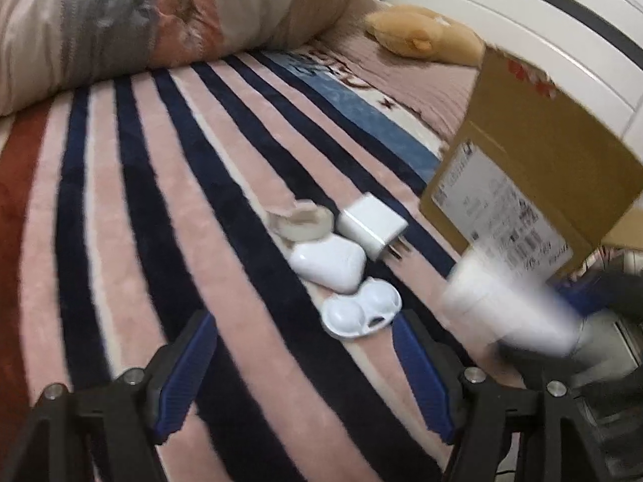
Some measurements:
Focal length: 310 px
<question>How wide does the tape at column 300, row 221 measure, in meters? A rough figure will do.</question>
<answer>approx. 0.05 meters</answer>
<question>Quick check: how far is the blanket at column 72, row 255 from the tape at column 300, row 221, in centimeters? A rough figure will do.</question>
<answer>approx. 18 centimeters</answer>
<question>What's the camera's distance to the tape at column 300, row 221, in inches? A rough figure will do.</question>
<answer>approx. 9 inches</answer>
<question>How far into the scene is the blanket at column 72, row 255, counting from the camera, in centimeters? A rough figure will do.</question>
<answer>approx. 18 centimeters</answer>
